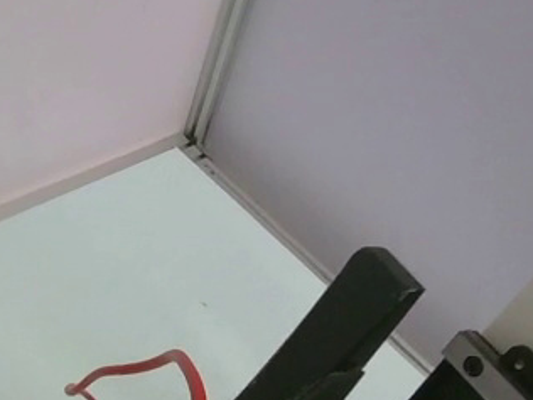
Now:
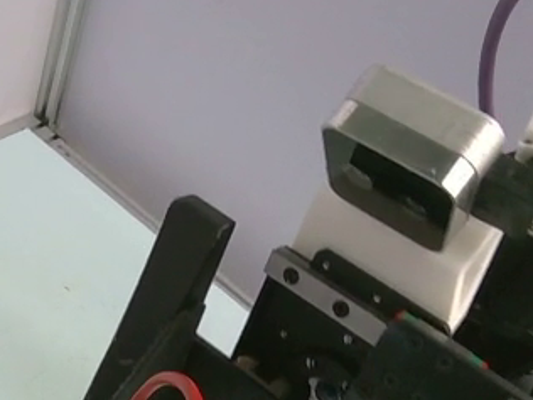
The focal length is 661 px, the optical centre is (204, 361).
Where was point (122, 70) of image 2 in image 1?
[272, 91]
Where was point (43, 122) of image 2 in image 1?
[191, 141]
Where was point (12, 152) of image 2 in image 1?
[160, 172]
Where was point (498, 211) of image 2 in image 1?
moved
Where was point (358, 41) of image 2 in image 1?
[523, 63]
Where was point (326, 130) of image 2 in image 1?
moved
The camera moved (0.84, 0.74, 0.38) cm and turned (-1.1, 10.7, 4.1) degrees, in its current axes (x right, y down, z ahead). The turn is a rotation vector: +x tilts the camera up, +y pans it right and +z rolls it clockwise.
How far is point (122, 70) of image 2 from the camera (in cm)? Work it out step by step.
Same point in image 1: (272, 91)
Lens distortion: small
Corrected for the turn = (272, 91) rotated by (1.1, -10.7, -4.1) degrees = (128, 76)
Parallax in x = 128 − 122 = 6 px, too small to triangulate
Estimated depth ≈ 88.6 cm
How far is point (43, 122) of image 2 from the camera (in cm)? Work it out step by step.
Same point in image 1: (191, 141)
Lens distortion: small
Corrected for the turn = (191, 141) rotated by (1.1, -10.7, -4.1) degrees = (48, 127)
Parallax in x = 48 − 43 = 5 px, too small to triangulate
Estimated depth ≈ 98.7 cm
